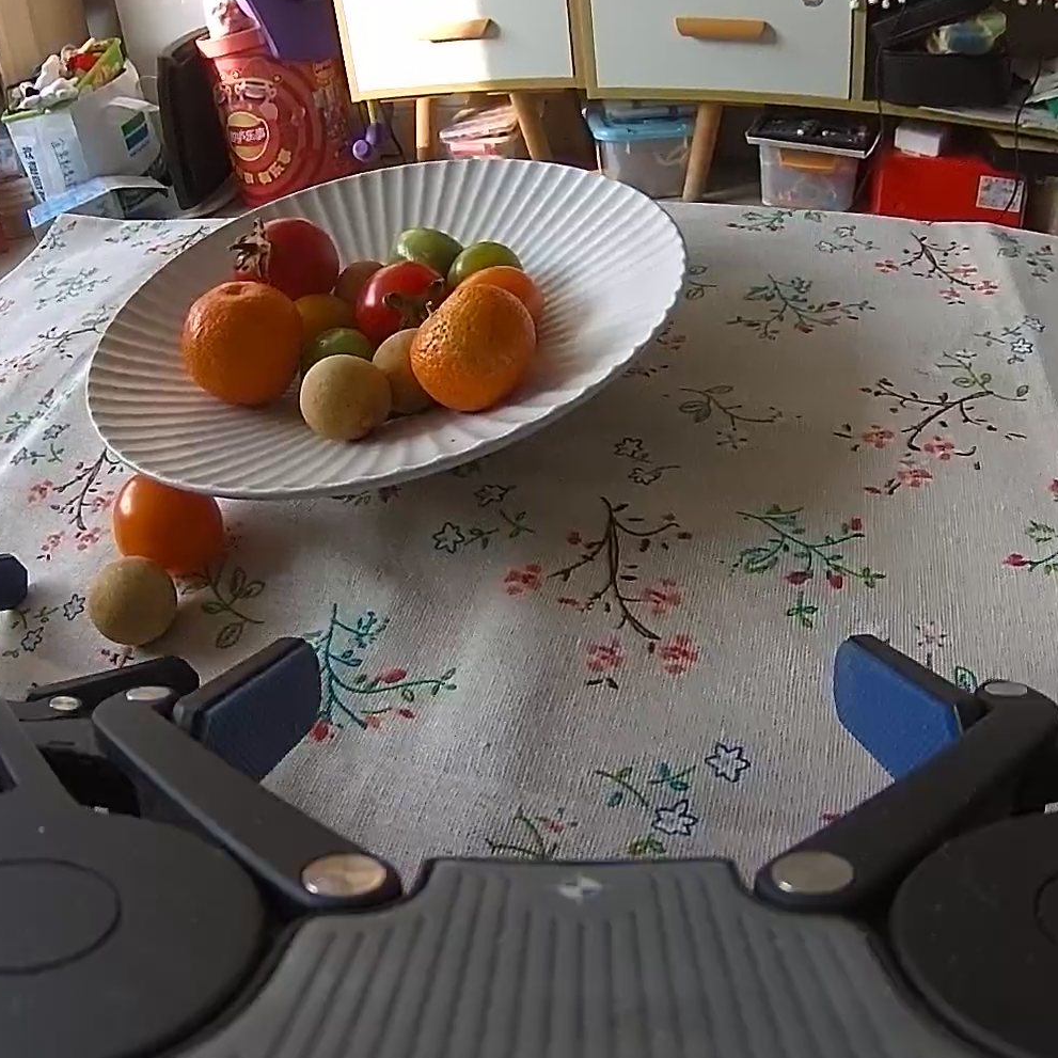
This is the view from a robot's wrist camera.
Moving the white ribbed bowl at column 603, row 251 toward the tan round fruit at column 343, row 395: is that a move to the left or to the right in this view?

left

Can you confirm whether the orange fruit at column 473, row 352 is narrower than 5 cm? (Y/N)

Y.

What camera-frame translation would place the orange fruit at column 473, row 352 exactly where the tan round fruit at column 343, row 395 is (left/right, up/down, forward/back)? Give it in centimeters.

3.9 to the left, 1.0 down, 0.9 forward

Along the camera's axes, how far is it from the green tomato at column 485, row 255 to the white ribbed bowl at column 603, row 251 in each of left/right, up/down and forward/back? Give it in centimeters.

4.2 to the right, 0.3 up, 0.5 forward

